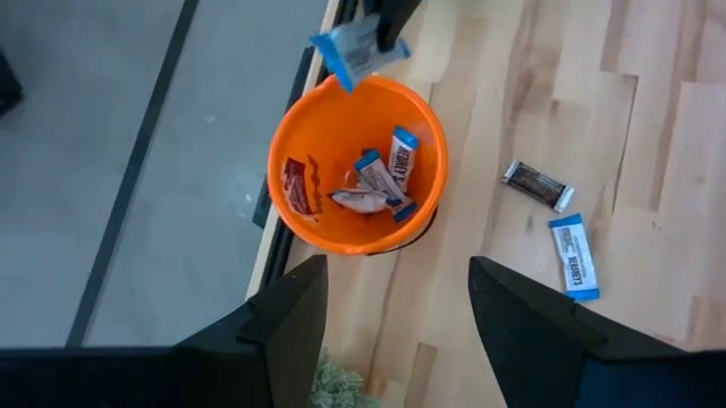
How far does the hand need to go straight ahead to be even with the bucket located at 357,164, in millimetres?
334 millimetres
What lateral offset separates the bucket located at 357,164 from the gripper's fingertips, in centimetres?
left by 2.1 centimetres
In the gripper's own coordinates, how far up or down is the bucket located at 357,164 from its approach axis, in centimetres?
down by 4.6 centimetres
